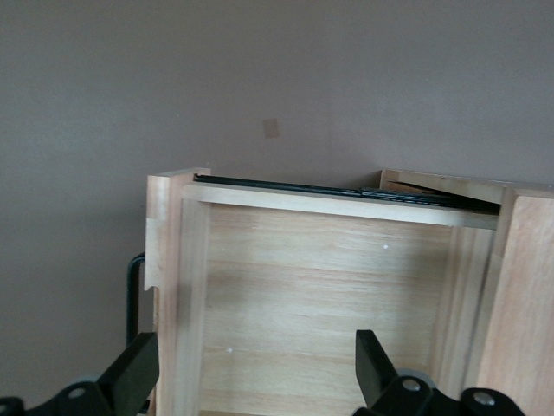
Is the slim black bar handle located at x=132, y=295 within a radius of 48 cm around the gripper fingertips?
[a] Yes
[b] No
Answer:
[a]
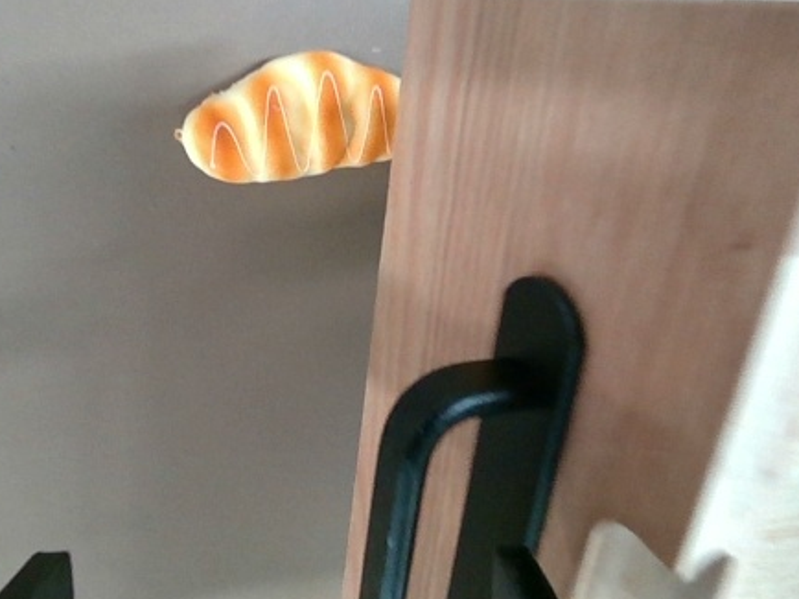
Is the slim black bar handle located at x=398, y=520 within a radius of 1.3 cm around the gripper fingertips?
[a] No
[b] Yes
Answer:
[a]
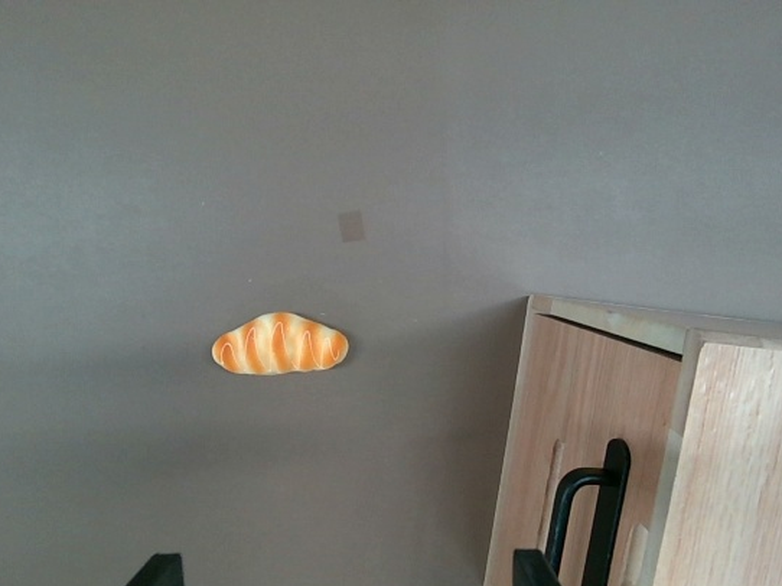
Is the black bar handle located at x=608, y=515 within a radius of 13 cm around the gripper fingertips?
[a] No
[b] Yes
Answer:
[a]
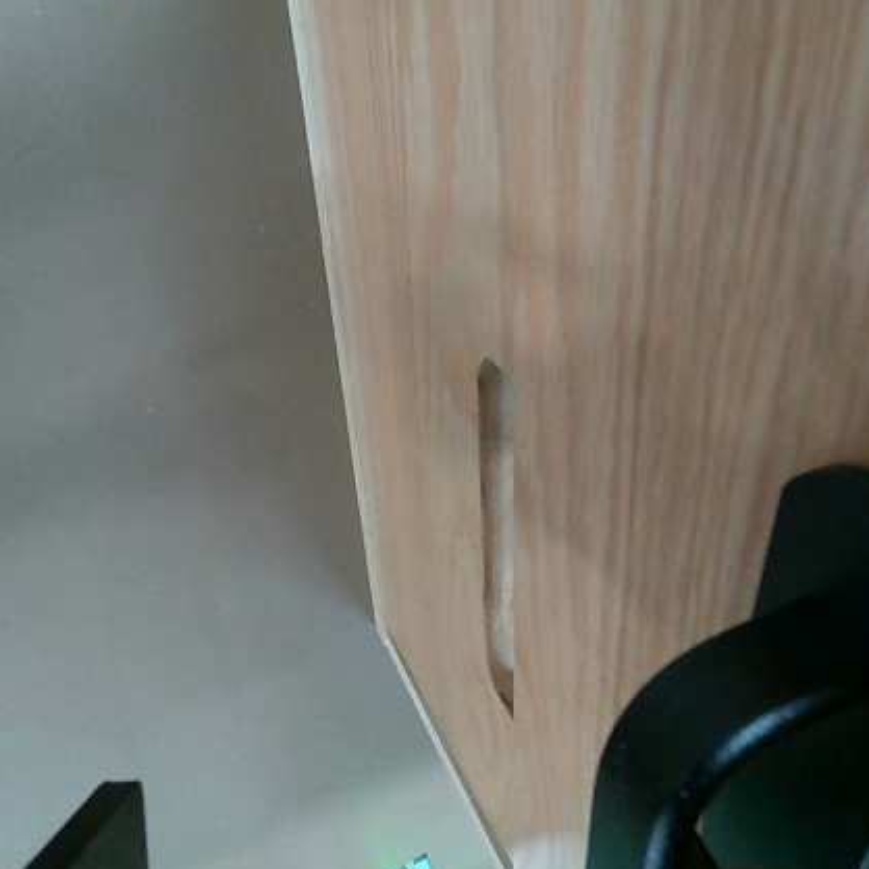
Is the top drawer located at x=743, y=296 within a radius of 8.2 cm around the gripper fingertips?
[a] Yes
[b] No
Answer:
[b]
